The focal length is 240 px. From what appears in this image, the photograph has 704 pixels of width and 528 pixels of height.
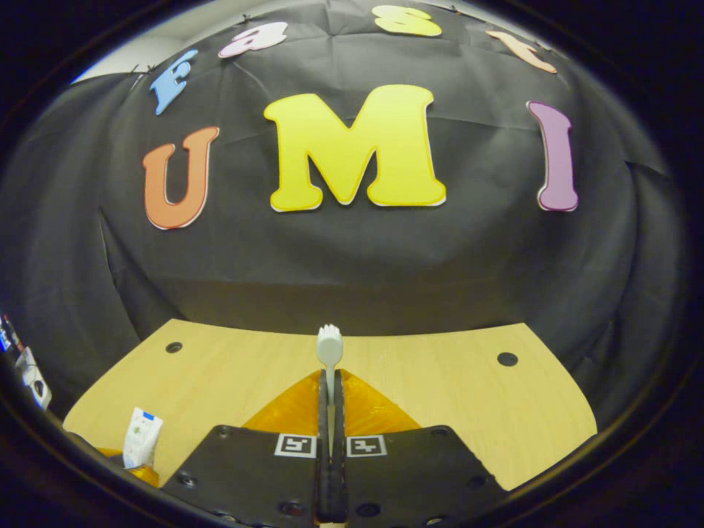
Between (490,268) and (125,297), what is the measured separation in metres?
0.975

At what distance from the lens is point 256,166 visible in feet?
1.426

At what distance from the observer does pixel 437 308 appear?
48.6cm

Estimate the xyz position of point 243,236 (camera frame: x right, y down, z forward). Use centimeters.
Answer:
(-23.1, -7.3, 48.5)

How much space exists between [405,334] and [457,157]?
43.3 centimetres

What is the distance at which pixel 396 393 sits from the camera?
0.347m

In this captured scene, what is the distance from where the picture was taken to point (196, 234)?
49.3 cm

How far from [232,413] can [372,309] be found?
14.37 inches

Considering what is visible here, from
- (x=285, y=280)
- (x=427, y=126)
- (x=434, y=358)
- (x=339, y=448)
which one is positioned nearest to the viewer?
(x=339, y=448)

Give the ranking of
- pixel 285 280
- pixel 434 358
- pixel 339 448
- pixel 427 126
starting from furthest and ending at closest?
1. pixel 285 280
2. pixel 434 358
3. pixel 427 126
4. pixel 339 448

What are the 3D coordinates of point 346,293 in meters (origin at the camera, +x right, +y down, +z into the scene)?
(-0.010, 0.068, 0.494)

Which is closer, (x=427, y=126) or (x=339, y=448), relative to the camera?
(x=339, y=448)

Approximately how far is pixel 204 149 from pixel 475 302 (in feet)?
2.390

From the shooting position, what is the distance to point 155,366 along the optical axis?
372 mm

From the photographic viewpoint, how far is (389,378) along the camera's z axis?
0.386 meters

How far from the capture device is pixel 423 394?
0.336 metres

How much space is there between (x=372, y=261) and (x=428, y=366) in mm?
255

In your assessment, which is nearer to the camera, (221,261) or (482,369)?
(482,369)

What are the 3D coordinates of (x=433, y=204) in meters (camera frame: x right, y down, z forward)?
(0.148, -0.124, 0.413)

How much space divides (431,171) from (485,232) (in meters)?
0.162

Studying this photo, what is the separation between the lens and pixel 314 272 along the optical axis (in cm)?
48.6

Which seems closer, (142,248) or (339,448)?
(339,448)

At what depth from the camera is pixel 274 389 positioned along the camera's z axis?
359 mm
